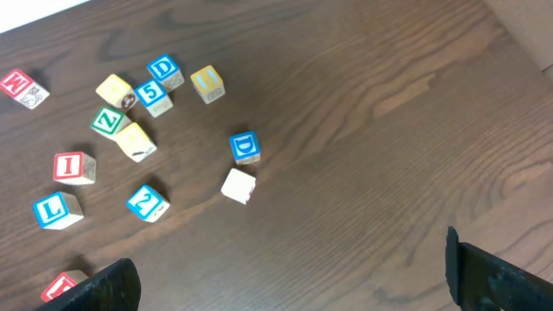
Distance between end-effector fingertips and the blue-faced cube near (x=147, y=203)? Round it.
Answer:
29 cm
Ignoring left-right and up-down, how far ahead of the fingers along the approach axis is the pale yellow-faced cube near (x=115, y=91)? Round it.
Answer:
31 cm
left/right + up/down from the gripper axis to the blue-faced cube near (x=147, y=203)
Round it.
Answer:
16 cm left; 11 cm down
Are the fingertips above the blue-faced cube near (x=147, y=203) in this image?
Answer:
no
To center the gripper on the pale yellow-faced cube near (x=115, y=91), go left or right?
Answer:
left
